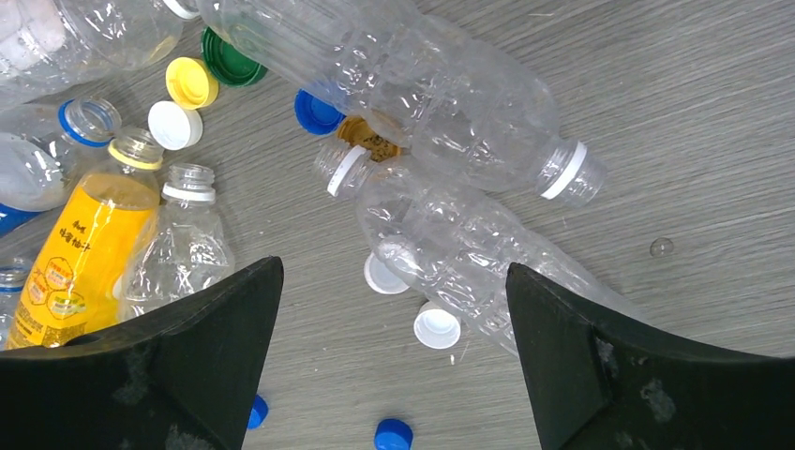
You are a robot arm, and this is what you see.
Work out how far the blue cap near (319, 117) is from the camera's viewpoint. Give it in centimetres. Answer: 24.7
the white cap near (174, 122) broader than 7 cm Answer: no
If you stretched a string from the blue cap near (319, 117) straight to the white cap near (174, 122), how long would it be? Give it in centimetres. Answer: 9.6
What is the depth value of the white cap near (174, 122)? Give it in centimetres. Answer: 25.9
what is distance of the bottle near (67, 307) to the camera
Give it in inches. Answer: 10.6
